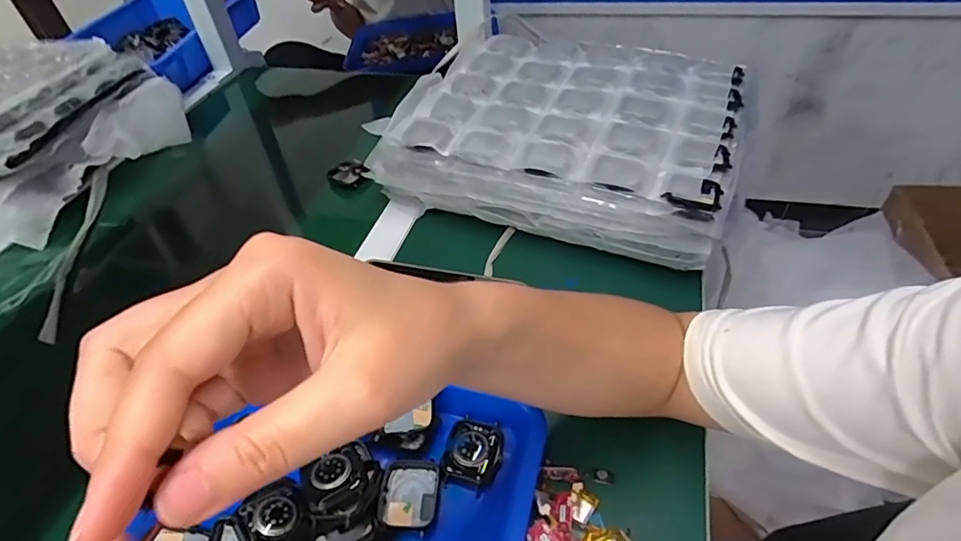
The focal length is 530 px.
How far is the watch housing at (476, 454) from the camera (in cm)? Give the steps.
Edges: (483, 423), (464, 482)
Actual size ~ 4.2 cm
Apparent size = sqrt((483 - 464)**2 + (482 - 423)**2) = 62 px
Distance from the camera = focal length * actual size / apparent size = 530 * 4.2 / 62 = 35.9 cm
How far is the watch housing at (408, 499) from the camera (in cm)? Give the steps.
Edges: (408, 461), (408, 528)
Actual size ~ 4.3 cm
Apparent size = 528 - 461 = 67 px
Distance from the camera = focal length * actual size / apparent size = 530 * 4.3 / 67 = 34.0 cm
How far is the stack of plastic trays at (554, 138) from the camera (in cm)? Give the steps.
Edges: (365, 126), (729, 196)
Actual size ~ 39.5 cm
Apparent size = sqrt((729 - 365)**2 + (196 - 126)**2) = 371 px
Distance from the camera = focal length * actual size / apparent size = 530 * 39.5 / 371 = 56.4 cm
